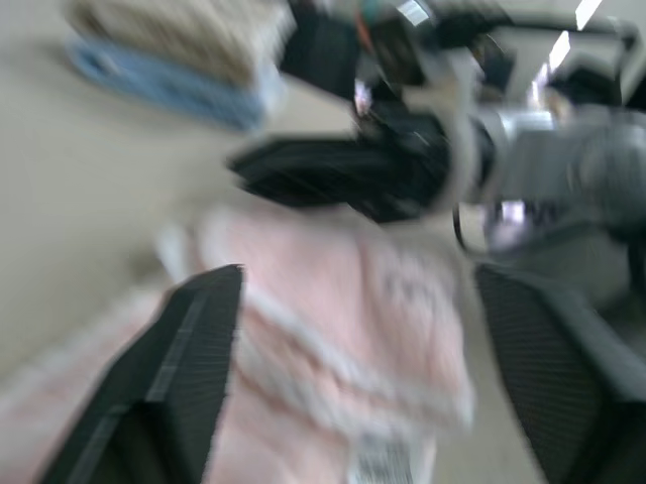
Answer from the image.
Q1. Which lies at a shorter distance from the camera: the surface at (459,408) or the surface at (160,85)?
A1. The surface at (459,408)

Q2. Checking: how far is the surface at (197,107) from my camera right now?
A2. 34.0 cm

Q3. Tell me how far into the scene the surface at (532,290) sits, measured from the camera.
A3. 7.8 cm

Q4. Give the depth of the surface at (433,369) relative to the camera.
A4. 18.2 cm

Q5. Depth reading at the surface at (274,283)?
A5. 18.1 cm

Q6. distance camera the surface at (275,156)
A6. 17.8 cm

